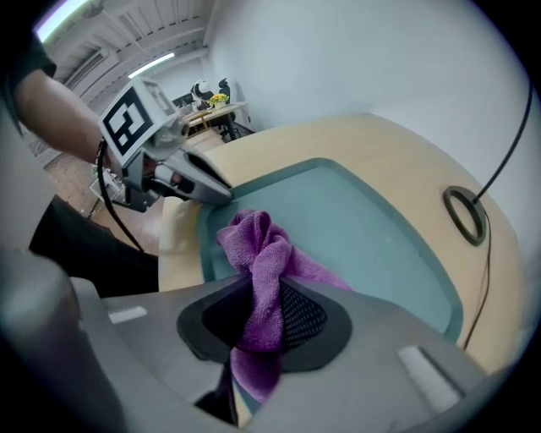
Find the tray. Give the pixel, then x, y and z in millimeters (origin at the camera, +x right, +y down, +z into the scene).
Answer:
(355,229), at (104, 21, 136)

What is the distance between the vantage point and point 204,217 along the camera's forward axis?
0.584 feet

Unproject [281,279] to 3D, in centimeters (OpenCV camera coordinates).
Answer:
(1.0, 5.5, 9.8)

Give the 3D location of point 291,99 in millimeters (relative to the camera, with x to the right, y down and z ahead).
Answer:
(199, -1029, 923)

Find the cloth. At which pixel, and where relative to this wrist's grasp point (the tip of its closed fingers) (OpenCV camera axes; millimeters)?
[258, 246], offset (-3, -22, 5)

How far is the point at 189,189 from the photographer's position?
146mm

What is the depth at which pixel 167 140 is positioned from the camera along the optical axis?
0.376 feet

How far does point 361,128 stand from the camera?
0.315m

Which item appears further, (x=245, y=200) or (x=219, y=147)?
(x=219, y=147)

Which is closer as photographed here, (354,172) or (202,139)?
(354,172)

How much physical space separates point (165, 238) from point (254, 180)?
0.180m

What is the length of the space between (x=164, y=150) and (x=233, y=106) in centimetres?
157.2

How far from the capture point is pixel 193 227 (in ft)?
0.593

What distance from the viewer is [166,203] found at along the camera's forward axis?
23.4 cm

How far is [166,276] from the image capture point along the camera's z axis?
13.6 cm

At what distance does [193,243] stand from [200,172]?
0.099 m

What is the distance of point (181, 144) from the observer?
0.139 meters

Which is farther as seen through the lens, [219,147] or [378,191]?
[219,147]

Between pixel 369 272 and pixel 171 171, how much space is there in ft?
0.811
